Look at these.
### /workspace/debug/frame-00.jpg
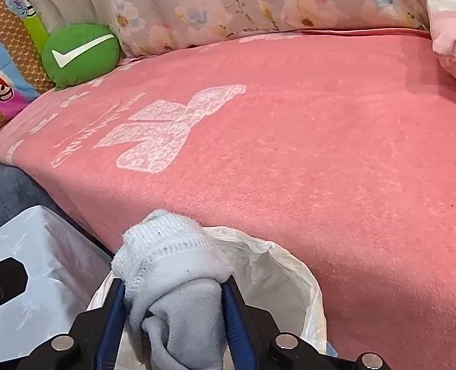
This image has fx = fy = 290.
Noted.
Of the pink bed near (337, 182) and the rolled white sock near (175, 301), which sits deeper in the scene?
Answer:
The pink bed, it's more distant.
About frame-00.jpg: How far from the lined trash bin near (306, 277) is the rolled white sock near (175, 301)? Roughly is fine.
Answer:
approx 7 inches
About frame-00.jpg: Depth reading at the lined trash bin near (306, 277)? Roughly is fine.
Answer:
10 inches.
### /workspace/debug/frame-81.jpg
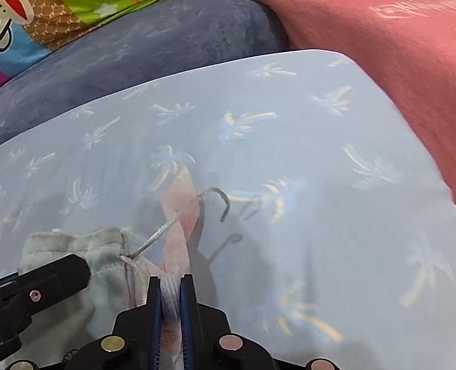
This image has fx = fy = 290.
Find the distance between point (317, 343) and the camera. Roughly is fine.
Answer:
It's about 5 inches away.
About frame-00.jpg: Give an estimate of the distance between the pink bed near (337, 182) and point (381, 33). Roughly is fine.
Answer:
It comes to 23 inches.
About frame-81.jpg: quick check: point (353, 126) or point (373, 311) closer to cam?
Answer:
It looks like point (373, 311) is nearer.
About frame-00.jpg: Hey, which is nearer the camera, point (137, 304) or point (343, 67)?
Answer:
Point (137, 304) is closer to the camera.
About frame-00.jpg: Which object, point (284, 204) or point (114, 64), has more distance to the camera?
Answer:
The more distant is point (114, 64).
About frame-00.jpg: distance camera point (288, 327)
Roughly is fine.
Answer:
I'd estimate 13 inches.
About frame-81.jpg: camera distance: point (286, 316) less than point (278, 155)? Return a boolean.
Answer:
True
